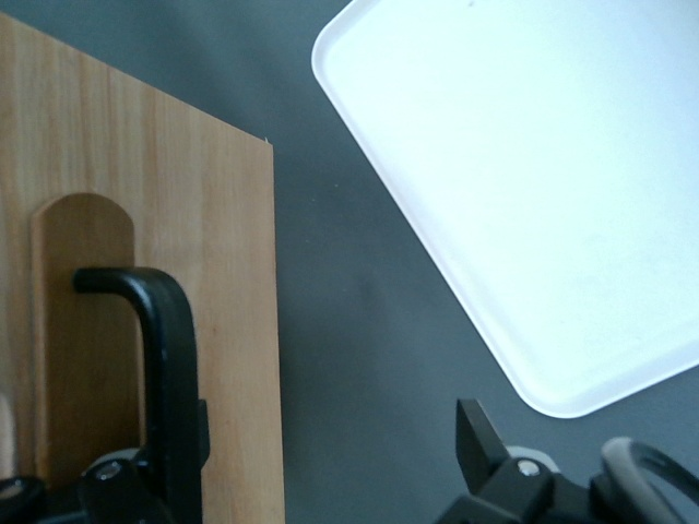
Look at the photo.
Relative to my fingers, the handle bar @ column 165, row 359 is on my left.
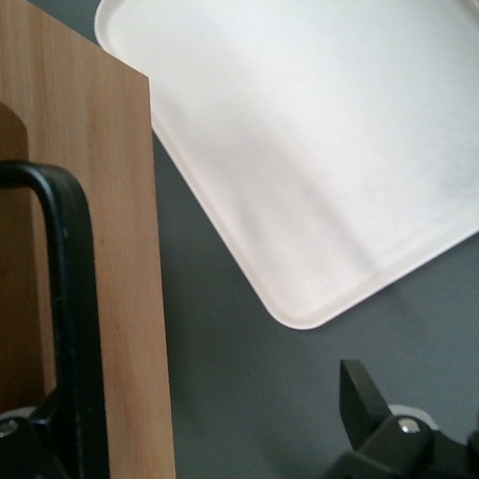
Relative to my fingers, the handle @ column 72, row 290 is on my left.
